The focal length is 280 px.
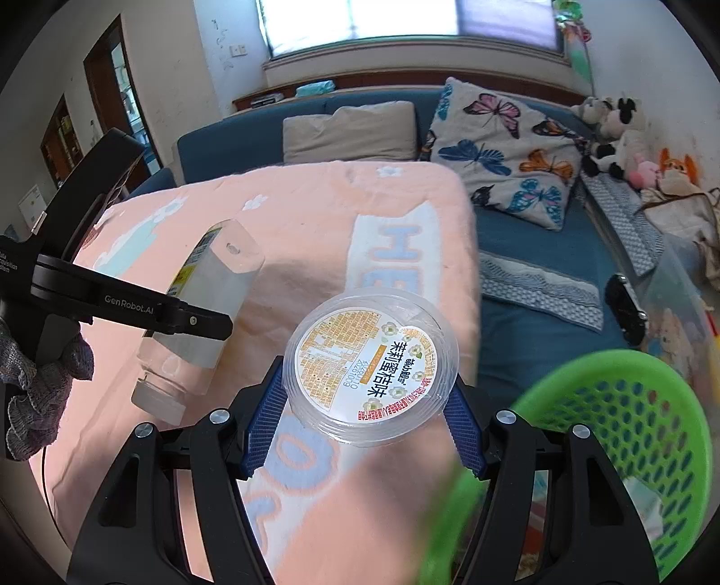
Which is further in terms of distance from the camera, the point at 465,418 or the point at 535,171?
the point at 535,171

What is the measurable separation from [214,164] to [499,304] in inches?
60.66

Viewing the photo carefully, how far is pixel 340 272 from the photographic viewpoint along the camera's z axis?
256mm

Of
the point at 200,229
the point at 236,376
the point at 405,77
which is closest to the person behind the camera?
the point at 236,376

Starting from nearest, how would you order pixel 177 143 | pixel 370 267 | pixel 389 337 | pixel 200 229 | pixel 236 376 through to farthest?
1. pixel 389 337
2. pixel 236 376
3. pixel 370 267
4. pixel 200 229
5. pixel 177 143

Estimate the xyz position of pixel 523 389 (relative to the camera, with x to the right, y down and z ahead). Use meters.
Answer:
(0.298, 0.185, 0.429)

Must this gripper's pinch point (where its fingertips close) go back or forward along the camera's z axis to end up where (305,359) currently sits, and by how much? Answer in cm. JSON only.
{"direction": "back", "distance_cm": 2.3}

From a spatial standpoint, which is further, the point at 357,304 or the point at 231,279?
the point at 231,279

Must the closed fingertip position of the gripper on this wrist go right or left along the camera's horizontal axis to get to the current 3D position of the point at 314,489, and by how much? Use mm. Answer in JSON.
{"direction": "left", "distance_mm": 30}

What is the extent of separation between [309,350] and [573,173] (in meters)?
1.102

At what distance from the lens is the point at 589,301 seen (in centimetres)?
50.9

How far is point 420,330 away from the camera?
10.9 cm

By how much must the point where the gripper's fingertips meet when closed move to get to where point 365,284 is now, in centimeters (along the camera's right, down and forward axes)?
(0.1, -4.2, 11.3)

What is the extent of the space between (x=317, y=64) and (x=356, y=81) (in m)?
0.596

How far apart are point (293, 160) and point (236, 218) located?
0.868 metres

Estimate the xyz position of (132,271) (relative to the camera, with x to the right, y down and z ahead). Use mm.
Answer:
(-369, -30, 330)

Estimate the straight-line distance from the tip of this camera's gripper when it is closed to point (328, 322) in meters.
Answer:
0.030

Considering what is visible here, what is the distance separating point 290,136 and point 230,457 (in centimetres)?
126.3

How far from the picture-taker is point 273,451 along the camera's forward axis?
0.151m

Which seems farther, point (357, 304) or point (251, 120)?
point (251, 120)

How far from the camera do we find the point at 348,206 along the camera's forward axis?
337mm

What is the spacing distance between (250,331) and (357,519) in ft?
0.550

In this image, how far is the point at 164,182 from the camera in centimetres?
132.1

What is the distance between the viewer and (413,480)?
0.425ft

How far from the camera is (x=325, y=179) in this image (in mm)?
399

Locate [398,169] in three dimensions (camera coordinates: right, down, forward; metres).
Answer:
(0.055, -0.185, 0.395)

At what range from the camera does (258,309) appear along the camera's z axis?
236 millimetres
